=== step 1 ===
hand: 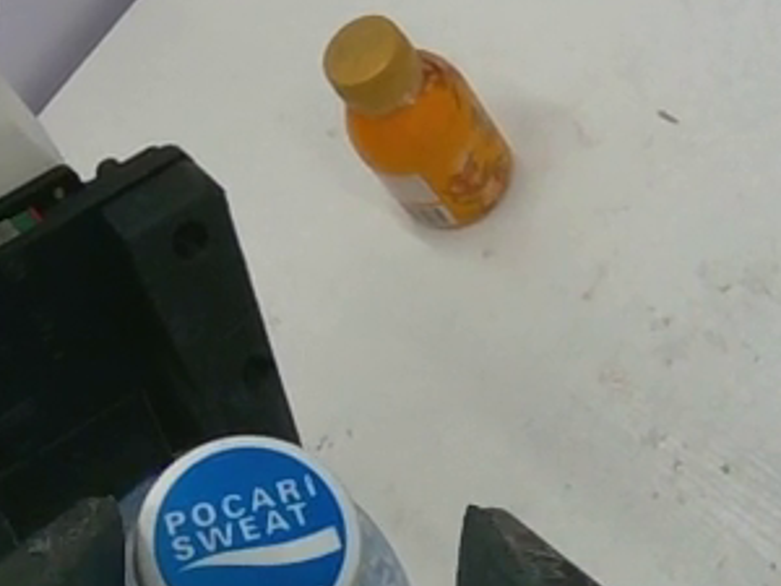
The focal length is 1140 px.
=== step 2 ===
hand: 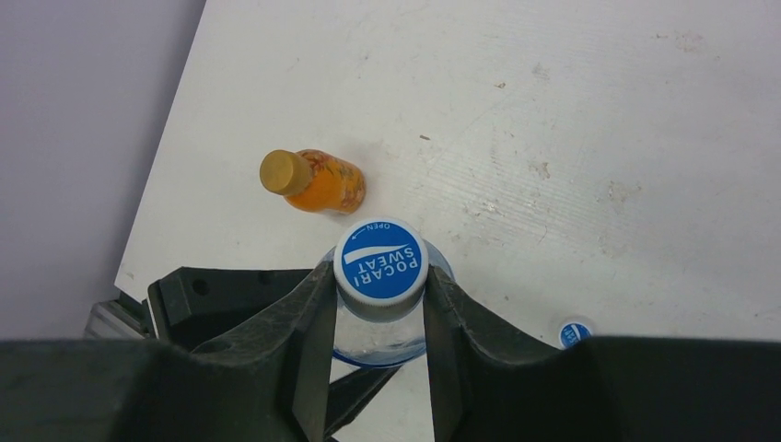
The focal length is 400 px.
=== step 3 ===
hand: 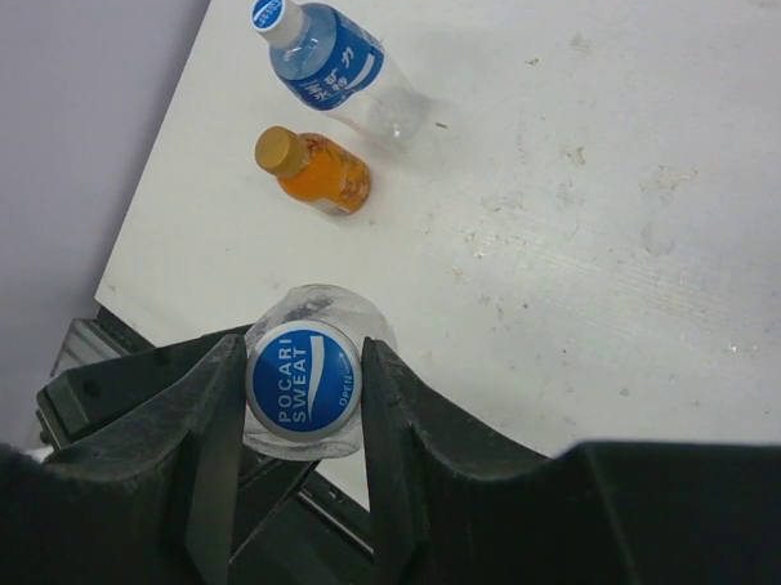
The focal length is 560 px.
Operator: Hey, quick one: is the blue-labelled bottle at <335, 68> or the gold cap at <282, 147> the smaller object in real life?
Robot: The gold cap.
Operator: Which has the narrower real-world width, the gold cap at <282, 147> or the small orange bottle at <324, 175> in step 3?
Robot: The gold cap.
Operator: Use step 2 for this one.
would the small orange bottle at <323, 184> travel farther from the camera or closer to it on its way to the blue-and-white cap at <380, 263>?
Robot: Closer.
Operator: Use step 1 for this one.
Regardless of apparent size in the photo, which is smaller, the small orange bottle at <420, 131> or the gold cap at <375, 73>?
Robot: The gold cap.
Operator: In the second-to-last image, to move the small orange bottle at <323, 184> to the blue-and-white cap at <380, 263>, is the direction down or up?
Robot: Down.
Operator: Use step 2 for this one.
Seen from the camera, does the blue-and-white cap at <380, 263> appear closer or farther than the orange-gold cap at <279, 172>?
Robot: Closer.
